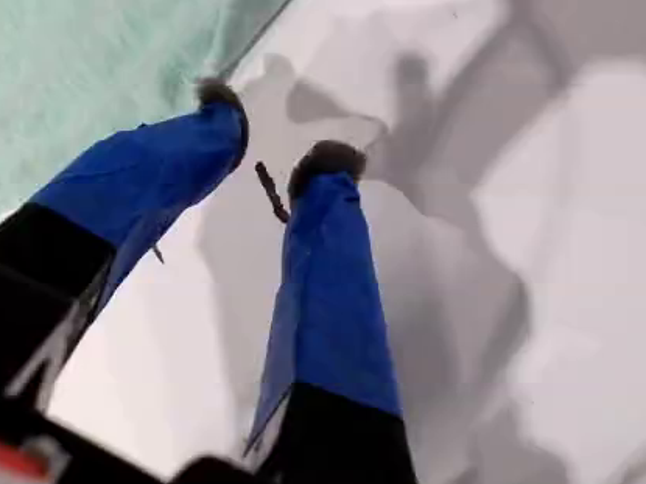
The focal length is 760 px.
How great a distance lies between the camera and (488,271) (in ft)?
0.538

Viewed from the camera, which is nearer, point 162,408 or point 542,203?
point 542,203

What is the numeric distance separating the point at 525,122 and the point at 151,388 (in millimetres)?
131

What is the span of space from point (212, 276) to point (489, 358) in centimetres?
7.4

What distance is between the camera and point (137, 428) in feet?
0.745

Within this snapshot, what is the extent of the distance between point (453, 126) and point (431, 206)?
0.018 metres

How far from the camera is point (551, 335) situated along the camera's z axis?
0.162 meters

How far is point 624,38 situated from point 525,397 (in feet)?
0.253

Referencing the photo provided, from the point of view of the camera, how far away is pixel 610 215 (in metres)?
0.150

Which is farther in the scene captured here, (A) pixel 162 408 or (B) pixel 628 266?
(A) pixel 162 408

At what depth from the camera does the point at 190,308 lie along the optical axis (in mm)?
206

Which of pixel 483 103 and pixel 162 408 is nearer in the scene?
pixel 483 103

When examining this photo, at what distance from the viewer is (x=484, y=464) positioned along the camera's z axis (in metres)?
0.178

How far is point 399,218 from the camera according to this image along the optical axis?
0.169 meters

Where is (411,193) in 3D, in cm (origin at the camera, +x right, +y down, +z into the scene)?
(1.9, -1.1, 16.6)

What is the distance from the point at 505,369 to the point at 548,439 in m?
0.018

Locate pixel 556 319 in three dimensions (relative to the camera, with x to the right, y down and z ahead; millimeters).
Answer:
(48, 16, 161)

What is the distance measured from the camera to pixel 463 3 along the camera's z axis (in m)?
0.150

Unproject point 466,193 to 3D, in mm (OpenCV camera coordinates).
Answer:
(30, -10, 161)

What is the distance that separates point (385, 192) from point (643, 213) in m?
0.052

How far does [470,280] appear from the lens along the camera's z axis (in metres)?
0.166
